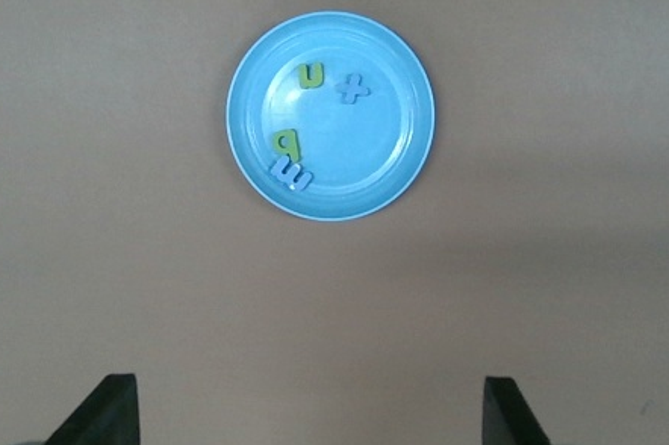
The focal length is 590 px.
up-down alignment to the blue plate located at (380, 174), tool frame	4 cm up
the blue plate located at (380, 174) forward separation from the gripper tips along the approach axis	43 cm
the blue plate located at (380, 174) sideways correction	4 cm to the right
